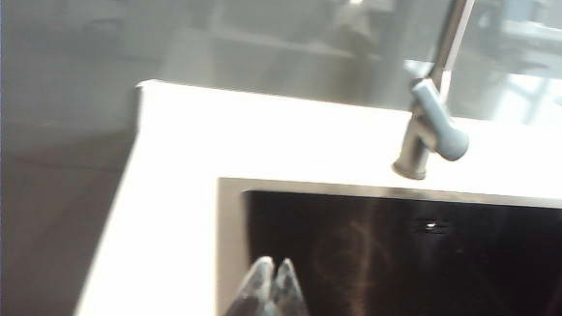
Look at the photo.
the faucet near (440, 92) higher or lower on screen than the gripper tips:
higher
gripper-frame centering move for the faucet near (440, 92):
14.9 centimetres right, 15.9 centimetres down
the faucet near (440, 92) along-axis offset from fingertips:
39.2 centimetres
